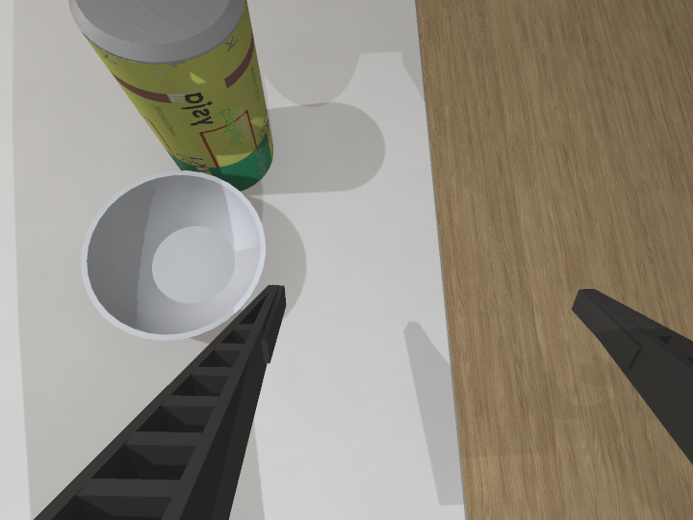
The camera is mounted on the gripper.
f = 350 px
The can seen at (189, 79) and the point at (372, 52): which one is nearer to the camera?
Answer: Closer: the can seen at (189, 79)
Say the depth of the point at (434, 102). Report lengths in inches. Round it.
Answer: The depth is 55 in.
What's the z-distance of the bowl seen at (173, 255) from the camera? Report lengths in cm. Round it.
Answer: The bowl seen at (173, 255) sits about 23 cm away.
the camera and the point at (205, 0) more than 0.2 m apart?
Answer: no
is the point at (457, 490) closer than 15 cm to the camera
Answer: no
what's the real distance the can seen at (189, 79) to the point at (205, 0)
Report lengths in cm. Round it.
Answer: Best guess: 3 cm.
